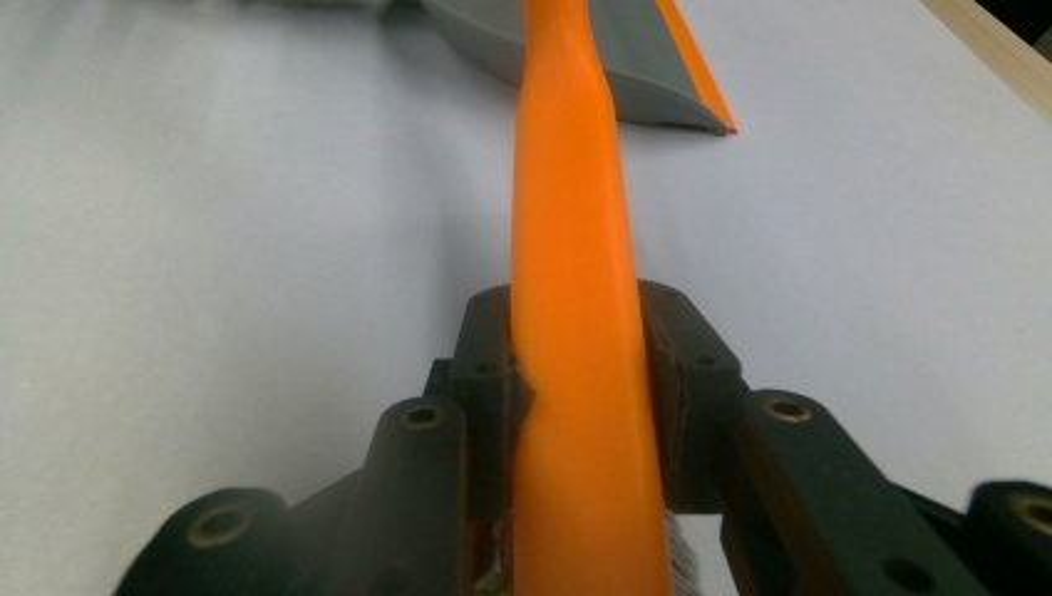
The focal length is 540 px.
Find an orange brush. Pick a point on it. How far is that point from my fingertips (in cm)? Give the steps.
Where the fingertips would meet: pixel (567, 328), depth ≈ 11.2 cm
Orange brush: pixel (571, 346), depth ≈ 8.3 cm
Forward = object depth - fingertip depth = 8.3 - 11.2 = -2.9 cm
Right of the fingertips ≈ -0.2 cm
Down from the fingertips ≈ 0.1 cm
Straight-line distance = sqrt(forward^2 + right^2 + down^2) = sqrt((-2.9)^2 + (-0.2)^2 + 0.1^2) = 2.9 cm
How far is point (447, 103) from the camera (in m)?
0.225
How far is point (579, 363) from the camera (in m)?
0.081
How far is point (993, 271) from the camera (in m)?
0.199
